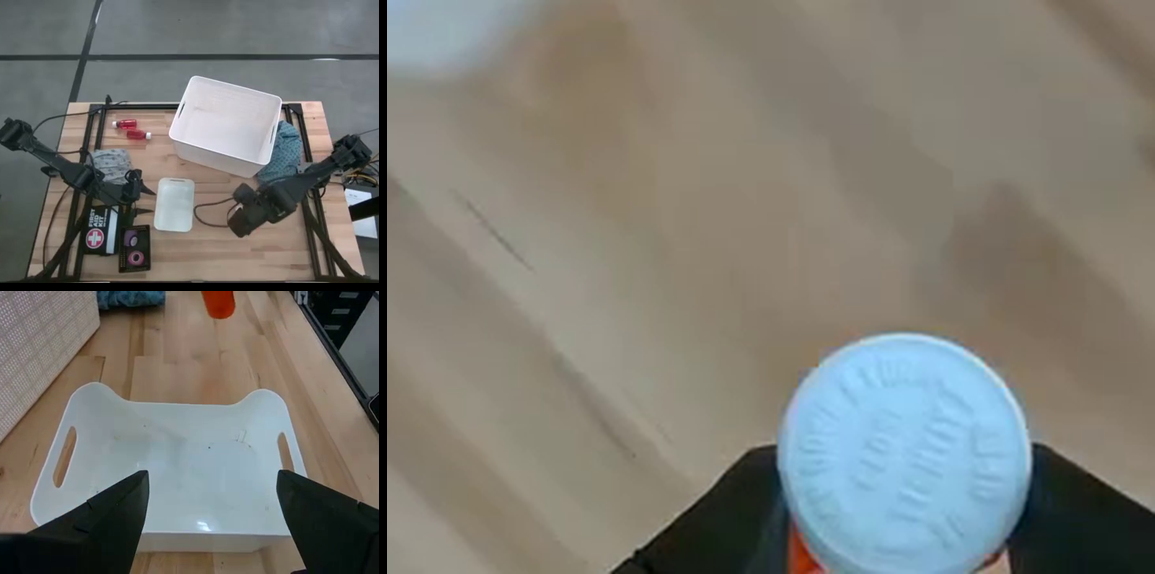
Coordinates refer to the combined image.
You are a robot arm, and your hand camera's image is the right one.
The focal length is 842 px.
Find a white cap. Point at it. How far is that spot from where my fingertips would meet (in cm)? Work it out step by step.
Where the fingertips would meet: pixel (917, 495), depth ≈ 10.9 cm
White cap: pixel (905, 466), depth ≈ 9.5 cm
Ahead = object depth - fingertip depth = 9.5 - 10.9 = -1.4 cm
Right of the fingertips ≈ -0.3 cm
Down from the fingertips ≈ -0.6 cm
Total distance = √(ahead² + right² + down²) = √((-1.4)² + (-0.3)² + (-0.6)²) = 1.6 cm
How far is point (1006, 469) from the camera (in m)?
0.096
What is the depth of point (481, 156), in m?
0.268
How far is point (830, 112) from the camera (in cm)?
25.1
